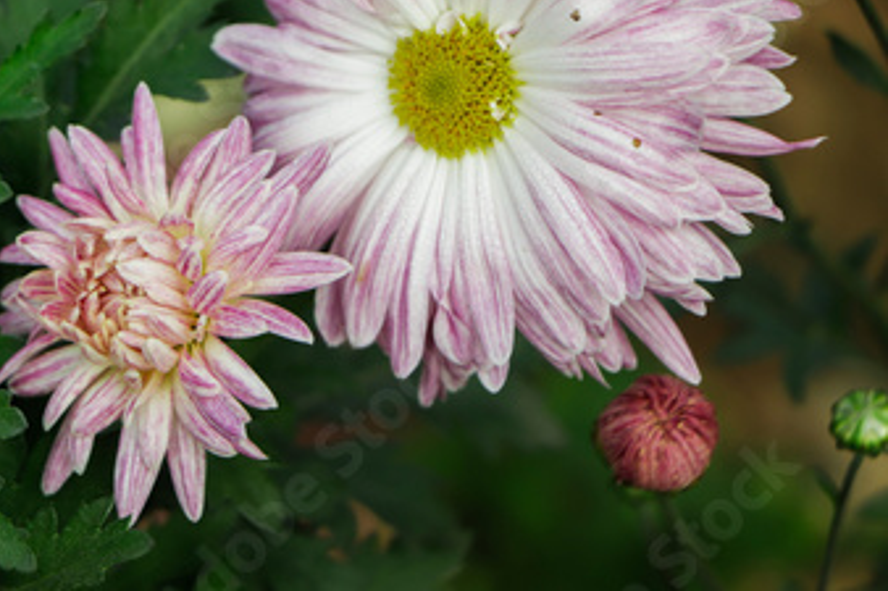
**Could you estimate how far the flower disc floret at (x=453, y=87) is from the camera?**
~27.0 centimetres

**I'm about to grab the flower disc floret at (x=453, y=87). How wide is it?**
~1.5 centimetres

